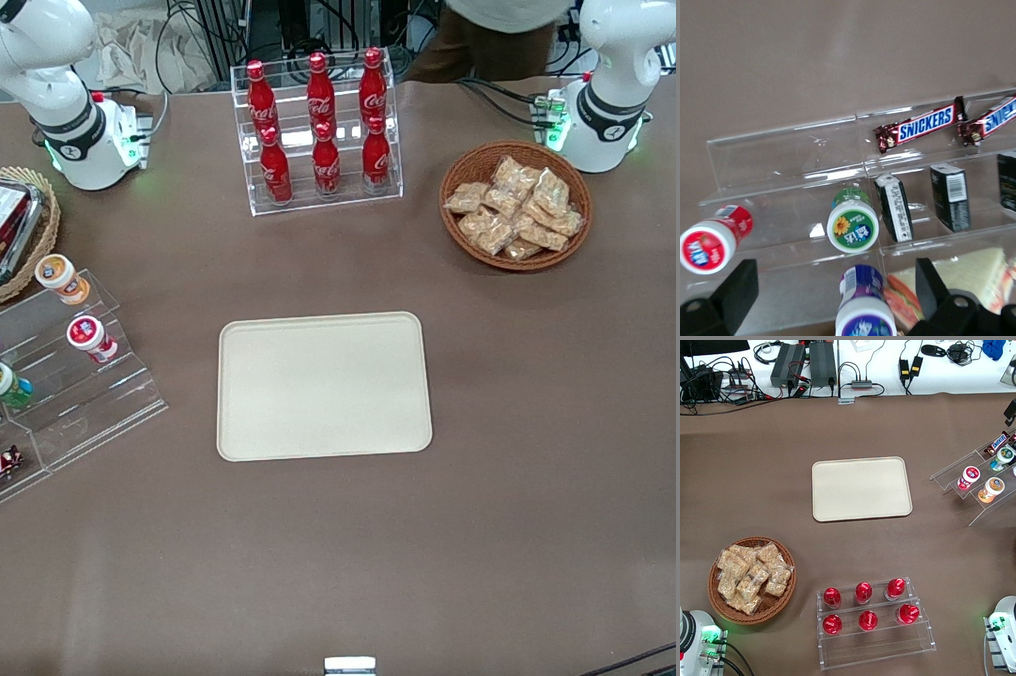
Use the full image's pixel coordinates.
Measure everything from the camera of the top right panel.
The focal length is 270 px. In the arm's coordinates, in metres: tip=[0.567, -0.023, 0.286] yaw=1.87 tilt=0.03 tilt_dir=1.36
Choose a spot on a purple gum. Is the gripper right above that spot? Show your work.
Purple gum: at (863, 311)
Going straight down, the gripper lands at: (844, 201)
Gap right in the picture ≈ 0.016 m
Gap up in the picture ≈ -0.083 m
Picture right, in the arm's axes = (cos(yaw), sin(yaw)) = (cos(1.87), sin(1.87)) = (-0.295, 0.956)
Picture up, in the arm's axes = (-sin(yaw), cos(yaw)) = (-0.956, -0.295)
Move = gap right × picture right + gap up × picture up = 0.016 × (-0.295, 0.956) + (-0.083) × (-0.956, -0.295) = (0.075, 0.040) m
Target = tip + move = (0.567, -0.023) + (0.075, 0.040) = (0.642, 0.017) m
Length of the move = √(0.075² + 0.040²) = 0.085 m
Lined up (within 0.02 m)? 0.085 ≥ 0.02, so no
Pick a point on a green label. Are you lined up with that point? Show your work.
Green label: at (853, 225)
Going straight down, the gripper lands at: (844, 201)
Gap right in the picture ≈ 0.009 m
Gap up in the picture ≈ -0.026 m
Picture right, in the arm's axes = (cos(yaw), sin(yaw)) = (cos(1.87), sin(1.87)) = (-0.295, 0.956)
Picture up, in the arm's axes = (-sin(yaw), cos(yaw)) = (-0.956, -0.295)
Move = gap right × picture right + gap up × picture up = 0.009 × (-0.295, 0.956) + (-0.026) × (-0.956, -0.295) = (0.022, 0.016) m
Target = tip + move = (0.567, -0.023) + (0.022, 0.016) = (0.589, -0.007) m
Length of the move = √(0.022² + 0.016²) = 0.027 m
Lined up (within 0.02 m)? 0.027 ≥ 0.02, so no
